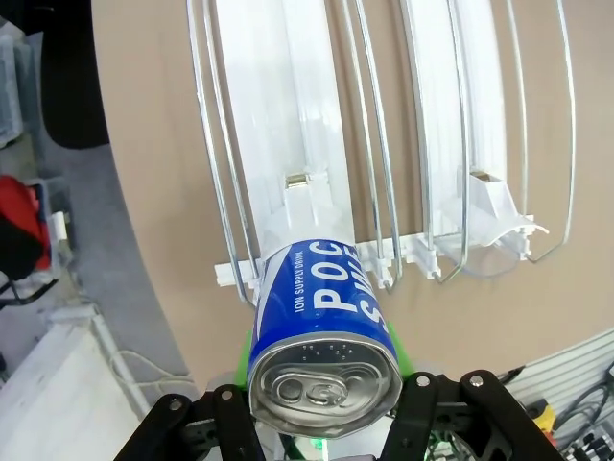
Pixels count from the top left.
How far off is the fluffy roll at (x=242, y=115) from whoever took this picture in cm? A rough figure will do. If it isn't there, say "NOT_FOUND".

NOT_FOUND

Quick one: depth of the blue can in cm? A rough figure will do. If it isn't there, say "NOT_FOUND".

I'd say 10 centimetres.

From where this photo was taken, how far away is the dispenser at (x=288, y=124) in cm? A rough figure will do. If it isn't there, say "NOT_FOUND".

Close to 20 centimetres.

